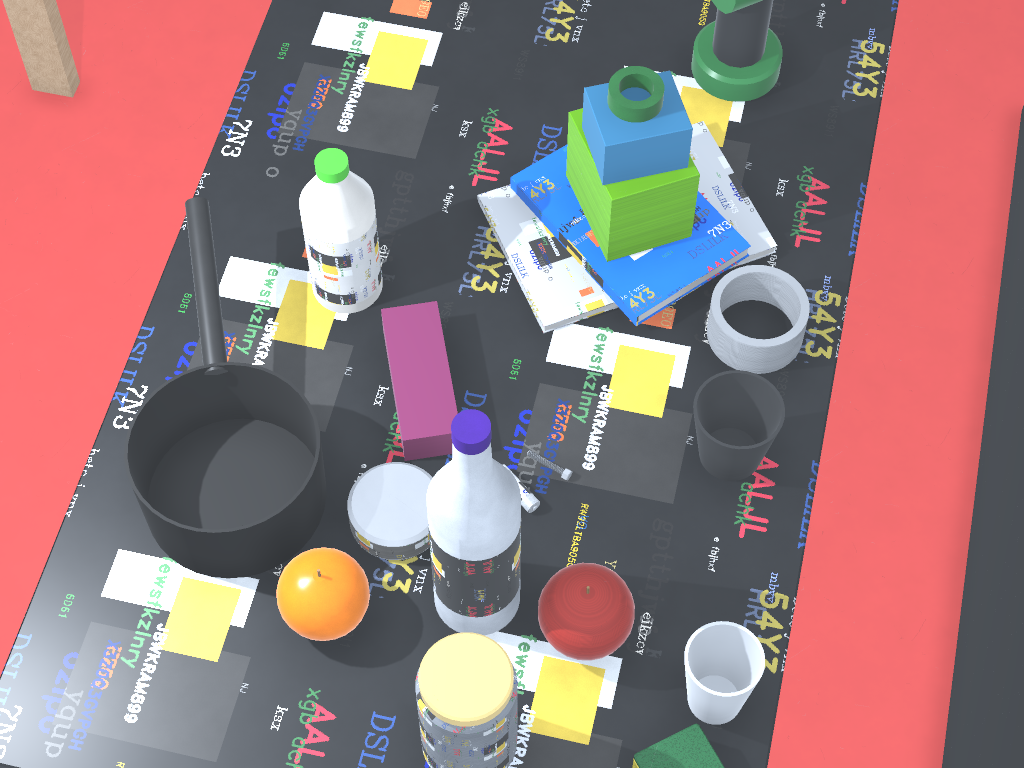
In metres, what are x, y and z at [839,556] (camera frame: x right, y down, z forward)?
(0.473, 0.249, 2.718)

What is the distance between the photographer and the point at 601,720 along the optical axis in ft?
5.26

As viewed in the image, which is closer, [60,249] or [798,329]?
[798,329]

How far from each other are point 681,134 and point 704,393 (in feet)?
0.77

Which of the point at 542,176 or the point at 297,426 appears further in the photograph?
the point at 542,176

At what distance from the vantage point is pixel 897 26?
3.24 metres

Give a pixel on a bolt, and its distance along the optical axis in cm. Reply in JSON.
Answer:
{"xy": [551, 465], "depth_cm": 172.3}

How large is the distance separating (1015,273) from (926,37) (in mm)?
599

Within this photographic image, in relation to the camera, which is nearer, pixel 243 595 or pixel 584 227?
pixel 243 595

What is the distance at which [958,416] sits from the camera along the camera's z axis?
283.9 centimetres

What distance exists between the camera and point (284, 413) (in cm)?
172.0

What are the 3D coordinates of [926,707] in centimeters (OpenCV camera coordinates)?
(57.3, 44.7, 259.8)

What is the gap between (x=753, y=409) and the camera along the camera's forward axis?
1717 millimetres

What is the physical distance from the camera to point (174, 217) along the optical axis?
119.33 inches

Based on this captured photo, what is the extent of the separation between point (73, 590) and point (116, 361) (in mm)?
1262

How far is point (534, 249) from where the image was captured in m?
1.84

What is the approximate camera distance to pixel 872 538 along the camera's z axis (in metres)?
2.73

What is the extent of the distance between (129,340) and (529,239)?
1225 mm
